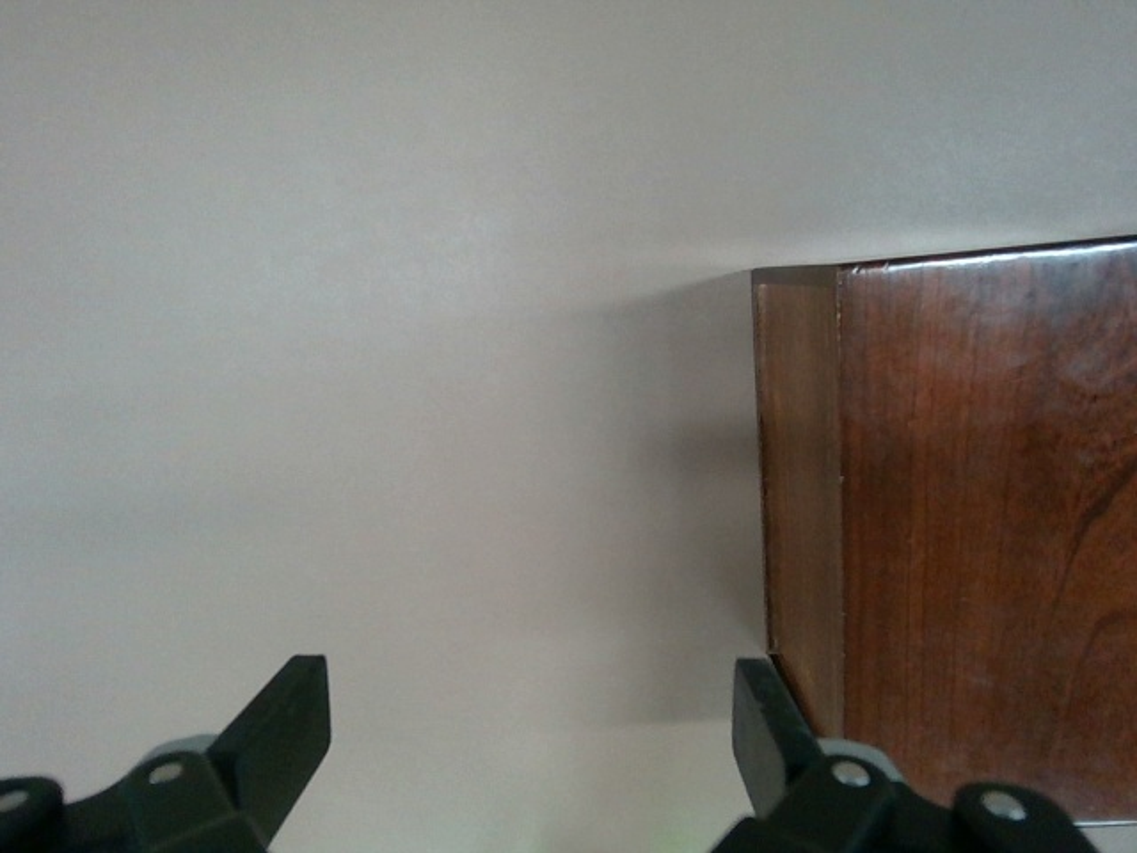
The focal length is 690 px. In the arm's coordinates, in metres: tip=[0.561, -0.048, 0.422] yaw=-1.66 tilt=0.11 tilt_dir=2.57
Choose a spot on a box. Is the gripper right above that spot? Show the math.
Box: at (977, 535)
Going straight down, the gripper lands at: (587, 414)
Offset right in the picture ≈ 0.219 m
Offset up in the picture ≈ -0.037 m
Picture right, in the arm's axes = (cos(yaw), sin(yaw)) = (cos(-1.66), sin(-1.66)) = (-0.089, -0.996)
Picture up, in the arm's axes = (-sin(yaw), cos(yaw)) = (0.996, -0.089)
Move = offset right × picture right + offset up × picture up = 0.219 × (-0.089, -0.996) + (-0.037) × (0.996, -0.089) = (-0.056, -0.215) m
New position = tip + move = (0.561, -0.048) + (-0.056, -0.215) = (0.505, -0.263) m
Distance to move = √((-0.056)² + (-0.215)²) = 0.222 m
Lined up (within 0.02 m)? 0.222 ≥ 0.02, so no
